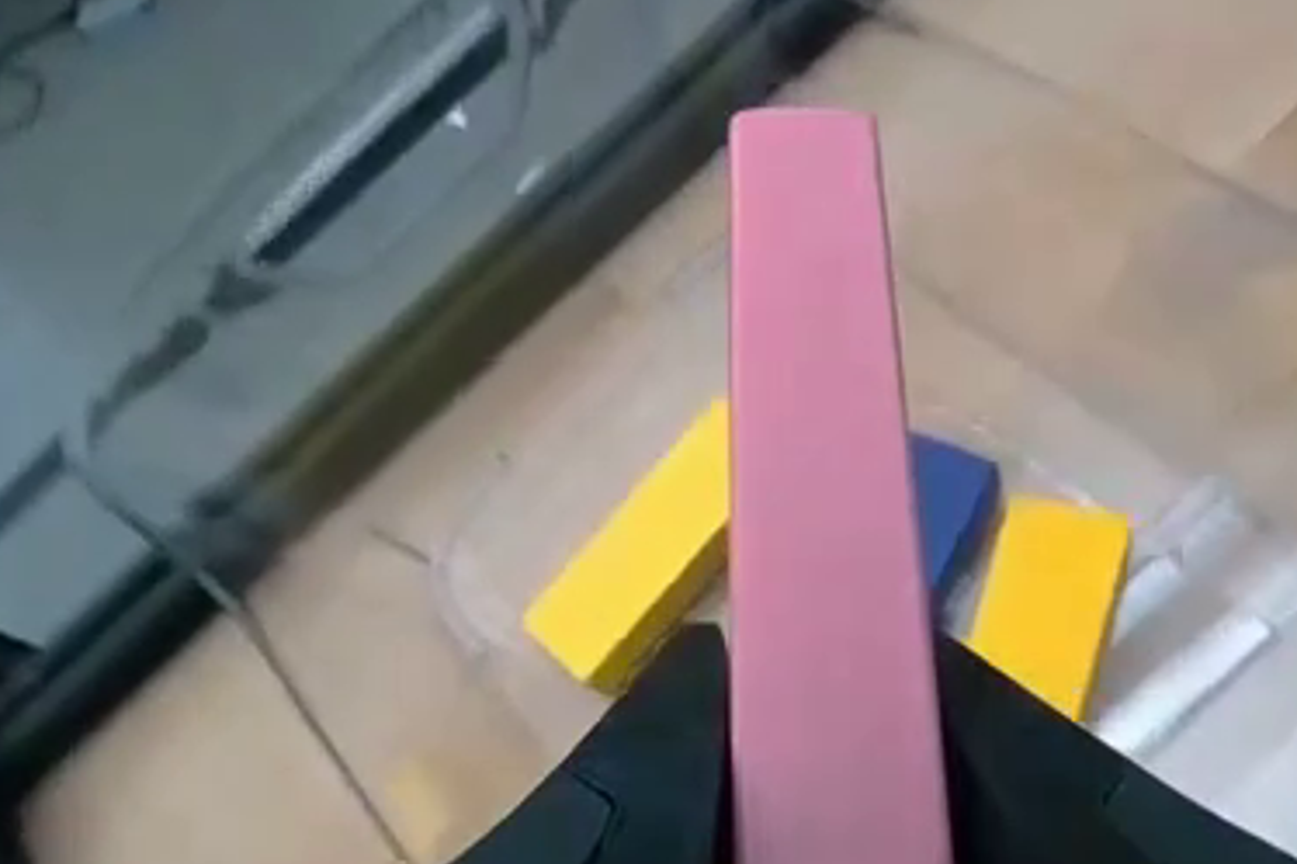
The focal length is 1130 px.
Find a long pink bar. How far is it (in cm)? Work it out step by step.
Position in the image: (827, 504)
Endpoints: (730, 542), (917, 536)
Span in the image = sqrt((917 - 730)^2 + (542 - 536)^2) = 187 px
Actual span: about 1.3 cm
Distance from the camera = focal length * actual span / span in the image = 1130 * 1.3 / 187 = 7.9 cm
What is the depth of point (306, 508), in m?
0.310
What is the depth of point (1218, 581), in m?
0.232
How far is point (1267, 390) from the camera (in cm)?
24.5
